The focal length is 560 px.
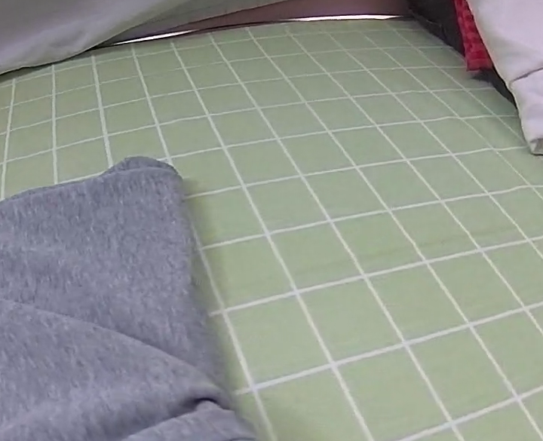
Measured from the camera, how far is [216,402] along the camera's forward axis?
0.658 feet

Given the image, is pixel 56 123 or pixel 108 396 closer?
pixel 108 396

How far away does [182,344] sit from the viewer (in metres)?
0.253

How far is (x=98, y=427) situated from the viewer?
19.4cm

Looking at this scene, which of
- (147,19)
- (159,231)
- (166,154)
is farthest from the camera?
(147,19)

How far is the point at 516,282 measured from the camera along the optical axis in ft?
0.974

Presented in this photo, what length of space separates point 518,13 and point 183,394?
42.2cm

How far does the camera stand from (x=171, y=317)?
26.4cm

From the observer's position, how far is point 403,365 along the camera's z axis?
0.251m

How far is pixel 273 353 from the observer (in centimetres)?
25.6

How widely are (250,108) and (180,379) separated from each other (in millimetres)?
271

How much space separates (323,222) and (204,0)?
1.045 feet

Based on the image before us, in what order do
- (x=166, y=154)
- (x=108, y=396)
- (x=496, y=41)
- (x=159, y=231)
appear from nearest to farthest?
(x=108, y=396)
(x=159, y=231)
(x=166, y=154)
(x=496, y=41)

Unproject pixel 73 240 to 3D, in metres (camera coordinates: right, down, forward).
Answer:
(-0.110, 0.007, 0.301)

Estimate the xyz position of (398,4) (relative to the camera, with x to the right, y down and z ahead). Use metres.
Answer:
(0.136, -0.254, 0.604)

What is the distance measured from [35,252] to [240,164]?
5.69 inches

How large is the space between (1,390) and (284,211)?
0.615 ft

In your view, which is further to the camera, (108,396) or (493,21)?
(493,21)

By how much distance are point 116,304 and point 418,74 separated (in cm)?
35.8

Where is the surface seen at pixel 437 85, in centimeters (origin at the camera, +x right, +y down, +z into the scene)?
(14.4, -12.6, 48.2)

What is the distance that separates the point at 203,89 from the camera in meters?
0.458

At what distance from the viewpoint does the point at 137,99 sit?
1.460ft

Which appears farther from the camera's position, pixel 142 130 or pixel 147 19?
pixel 147 19
